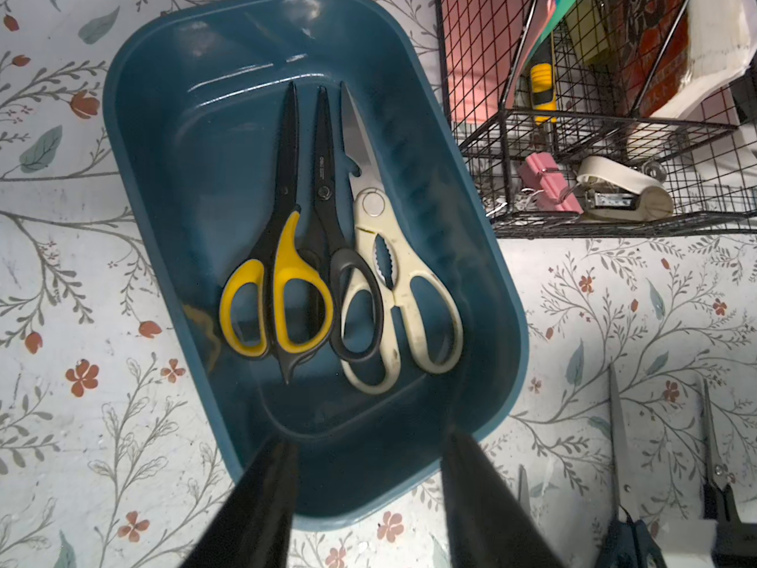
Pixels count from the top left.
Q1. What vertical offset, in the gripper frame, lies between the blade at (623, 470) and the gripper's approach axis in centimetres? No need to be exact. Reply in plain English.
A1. A correction of 18 cm down.

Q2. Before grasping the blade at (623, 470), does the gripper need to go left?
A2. no

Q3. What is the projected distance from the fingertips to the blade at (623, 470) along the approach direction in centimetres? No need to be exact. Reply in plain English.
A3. That'd be 11 cm.

